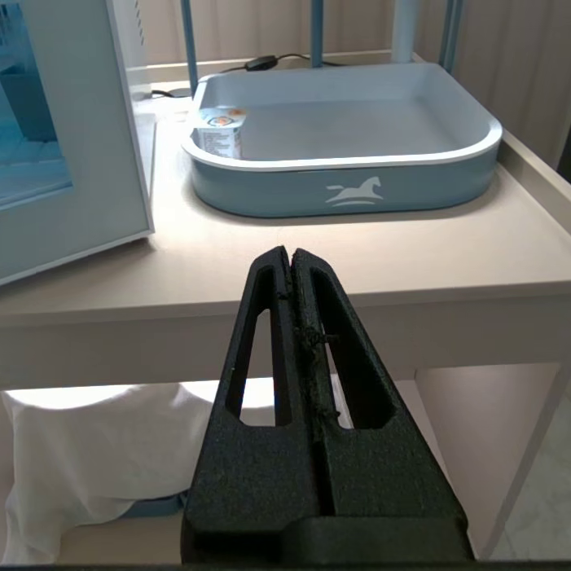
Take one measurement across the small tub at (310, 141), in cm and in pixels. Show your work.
Actual size ≈ 32.5 cm
Edges: (185, 148), (502, 131)
Size in pixels = √((502 − 185)² + (148 − 131)²) = 317 px
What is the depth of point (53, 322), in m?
0.443
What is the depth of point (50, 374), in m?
0.489
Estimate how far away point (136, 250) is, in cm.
50.0
